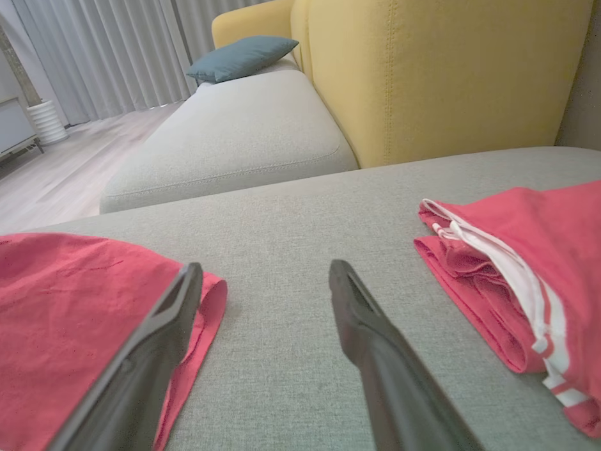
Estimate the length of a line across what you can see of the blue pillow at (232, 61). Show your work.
True span ≈ 53.9 cm
Endpoints: (194, 77), (289, 39)
Apparent span = √((289 - 194)² + (77 - 39)²) = 102 px
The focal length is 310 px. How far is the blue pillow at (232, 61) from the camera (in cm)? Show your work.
Distance from the camera = focal length × true span / apparent span = 310 × 53.9 / 102 = 163.8 cm
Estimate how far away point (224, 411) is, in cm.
19.0
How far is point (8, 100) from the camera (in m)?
2.51
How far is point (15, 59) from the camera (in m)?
2.78
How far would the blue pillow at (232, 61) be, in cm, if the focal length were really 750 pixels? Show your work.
Distance from the camera = focal length × true span / apparent span = 750 × 53.9 / 102 = 396.3 cm
